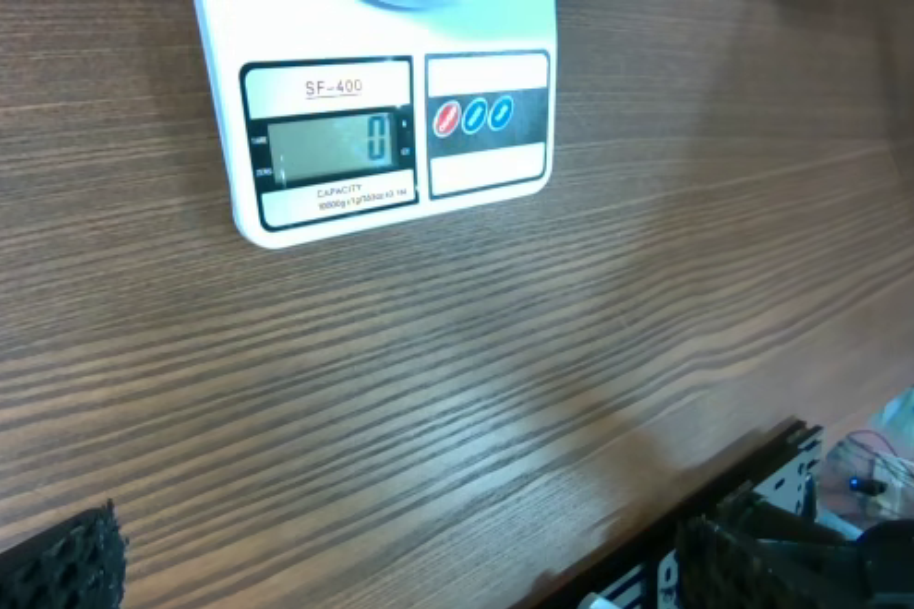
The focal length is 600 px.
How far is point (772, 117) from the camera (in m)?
0.406
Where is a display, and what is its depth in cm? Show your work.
Position in the image: (329, 146)
Edge pixels: (328, 119), (334, 174)
Apparent span = √((334 − 328)² + (174 − 119)²) = 55 px
Real span ≈ 1.9 cm
Depth = focal length × real span / apparent span = 600 × 1.9 / 55 = 20.7 cm
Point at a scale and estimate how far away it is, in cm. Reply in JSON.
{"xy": [383, 95], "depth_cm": 21.9}
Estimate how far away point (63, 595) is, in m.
0.079
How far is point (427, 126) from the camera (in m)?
0.234
